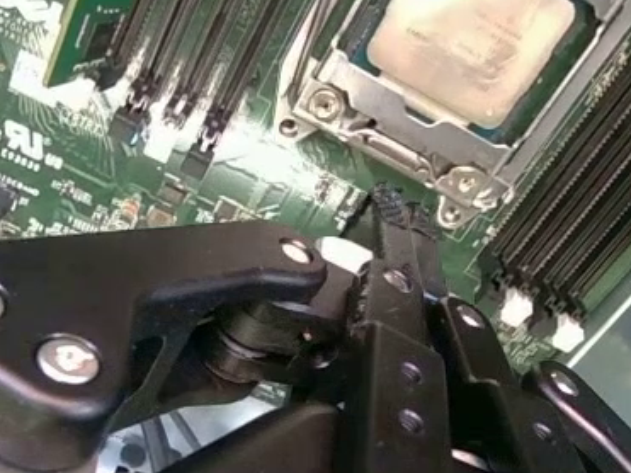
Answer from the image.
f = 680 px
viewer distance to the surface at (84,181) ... 0.204 m
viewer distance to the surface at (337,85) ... 0.181 m
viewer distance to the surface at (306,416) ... 0.083 m
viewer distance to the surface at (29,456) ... 0.066 m
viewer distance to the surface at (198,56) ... 0.183 m
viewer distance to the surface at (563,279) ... 0.213 m
